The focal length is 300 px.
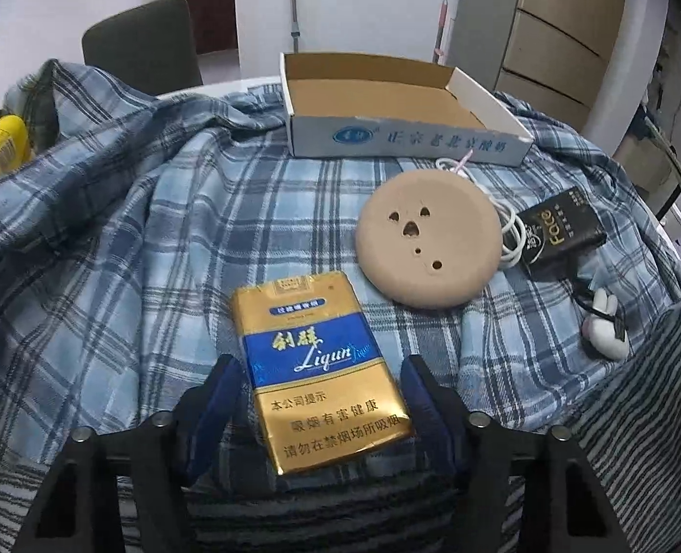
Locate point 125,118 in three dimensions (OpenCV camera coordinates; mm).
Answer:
(-169, -129, 169)

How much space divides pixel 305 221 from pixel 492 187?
174 mm

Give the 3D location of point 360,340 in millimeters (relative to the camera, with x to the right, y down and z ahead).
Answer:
(9, 27, 125)

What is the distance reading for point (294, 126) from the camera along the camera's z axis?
20.1cm

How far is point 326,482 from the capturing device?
0.341 ft

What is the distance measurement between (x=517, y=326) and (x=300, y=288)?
0.419 feet

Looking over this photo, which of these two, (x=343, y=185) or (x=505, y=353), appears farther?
(x=343, y=185)

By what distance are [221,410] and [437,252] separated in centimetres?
12.4

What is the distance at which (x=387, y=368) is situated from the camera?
0.117 m

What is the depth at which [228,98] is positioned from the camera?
27.7 centimetres

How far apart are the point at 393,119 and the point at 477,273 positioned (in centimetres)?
13.8

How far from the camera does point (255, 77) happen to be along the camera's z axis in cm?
112.5

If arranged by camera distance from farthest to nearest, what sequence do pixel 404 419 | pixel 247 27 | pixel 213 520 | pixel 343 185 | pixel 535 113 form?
pixel 247 27 > pixel 535 113 > pixel 343 185 > pixel 404 419 > pixel 213 520

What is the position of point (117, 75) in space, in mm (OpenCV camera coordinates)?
(-660, -622, 562)

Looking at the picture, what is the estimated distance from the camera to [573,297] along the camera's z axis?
0.563 feet

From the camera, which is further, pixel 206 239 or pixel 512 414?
pixel 206 239

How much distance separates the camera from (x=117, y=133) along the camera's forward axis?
0.503ft

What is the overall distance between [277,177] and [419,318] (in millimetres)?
145

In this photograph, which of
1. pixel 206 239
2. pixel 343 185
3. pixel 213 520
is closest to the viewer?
pixel 213 520

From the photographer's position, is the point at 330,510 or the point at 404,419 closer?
the point at 330,510

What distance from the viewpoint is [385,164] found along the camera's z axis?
0.237 metres

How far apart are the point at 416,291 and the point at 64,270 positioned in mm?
223

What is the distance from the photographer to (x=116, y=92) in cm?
16.8
